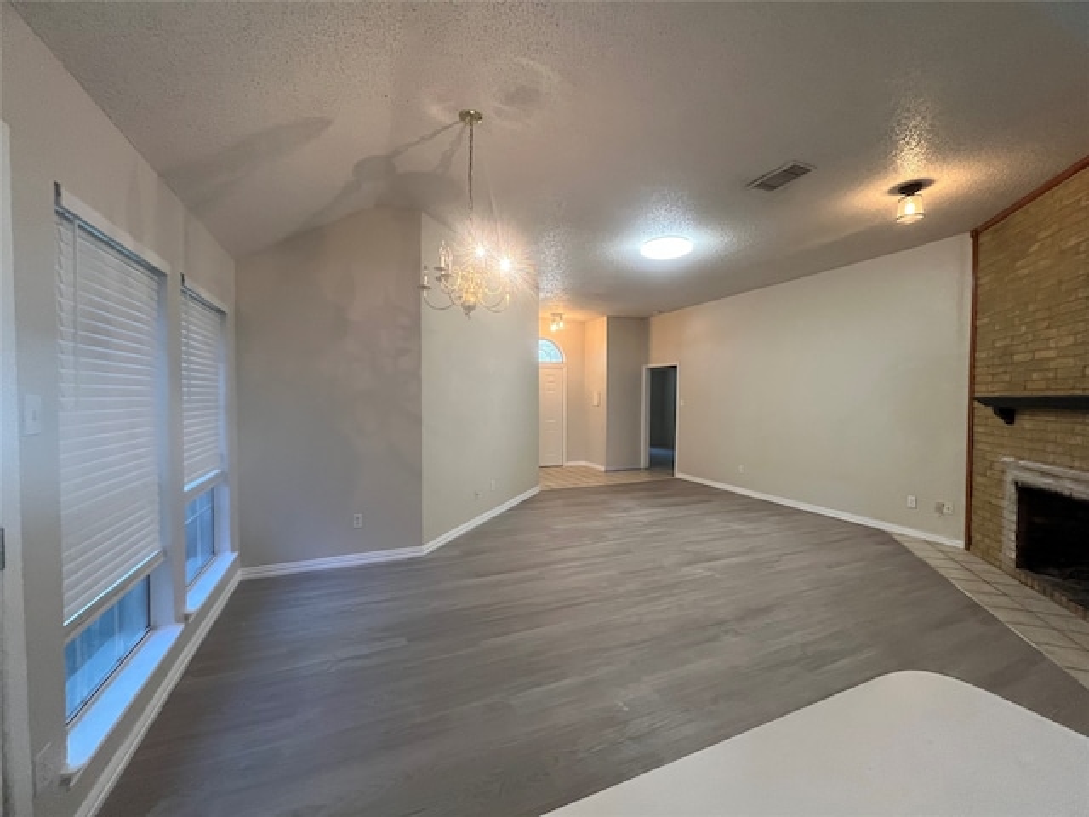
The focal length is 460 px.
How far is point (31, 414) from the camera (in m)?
1.309
